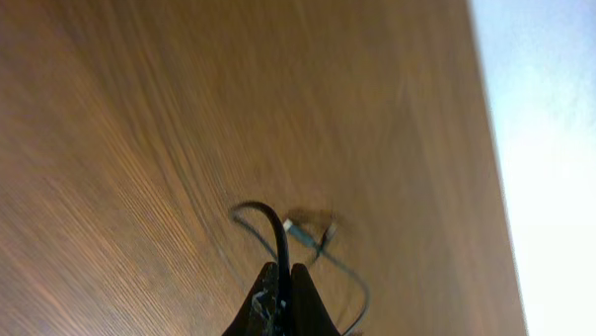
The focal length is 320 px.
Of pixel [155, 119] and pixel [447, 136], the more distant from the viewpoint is pixel [447, 136].
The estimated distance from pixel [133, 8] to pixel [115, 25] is 1.7 cm.
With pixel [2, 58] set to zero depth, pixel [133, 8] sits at 3.1 cm.
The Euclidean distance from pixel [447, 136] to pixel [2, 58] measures 43.2 cm.
